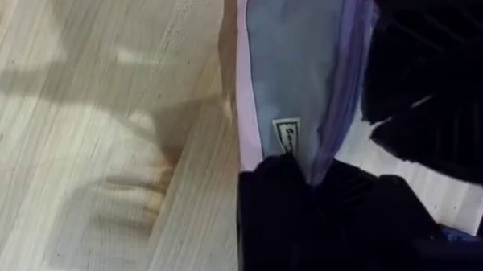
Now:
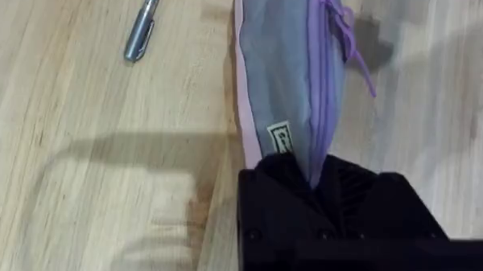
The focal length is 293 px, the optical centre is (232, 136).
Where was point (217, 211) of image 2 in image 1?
[182, 177]
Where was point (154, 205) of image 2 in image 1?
[113, 161]
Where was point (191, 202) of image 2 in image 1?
[155, 164]
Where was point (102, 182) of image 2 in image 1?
[52, 127]
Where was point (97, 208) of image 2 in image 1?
[42, 156]
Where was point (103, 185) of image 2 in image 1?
[53, 130]
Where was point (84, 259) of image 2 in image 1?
[22, 210]
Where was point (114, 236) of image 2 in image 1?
[61, 189]
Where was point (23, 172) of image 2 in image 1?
out of view
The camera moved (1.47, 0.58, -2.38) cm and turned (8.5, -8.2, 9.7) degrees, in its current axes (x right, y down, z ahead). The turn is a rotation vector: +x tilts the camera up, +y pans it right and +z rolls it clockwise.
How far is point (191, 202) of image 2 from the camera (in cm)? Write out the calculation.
Same point in image 1: (155, 164)
Lens distortion: small
With the camera's turn undone = (155, 164) rotated by (-8.5, 8.2, -9.7) degrees = (206, 217)
Shift in x = 206 − 191 = 15 px
Pixels from centre = 206 − 232 = -26 px
Depth = (focal length × move right − pixels from centre × move ahead) / shift = (293 × 1.47 − (-26) × (-2.38)) / 15 = (430.71 − 61.88) / 15 = 368.83 / 15 = 24.6 cm
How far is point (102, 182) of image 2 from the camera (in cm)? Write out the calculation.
Same point in image 1: (52, 127)
Lens distortion: small
With the camera's turn undone = (52, 127) rotated by (-8.5, 8.2, -9.7) degrees = (108, 195)
Shift in y = 195 − 182 = 13 px
Pixels from centre = 195 − 136 = 59 px
Depth = (focal length × move down − pixels from centre × move ahead) / shift = (293 × 0.58 − 59 × (-2.38)) / 13 = (169.94 − (-140.42)) / 13 = 310.36 / 13 = 23.9 cm
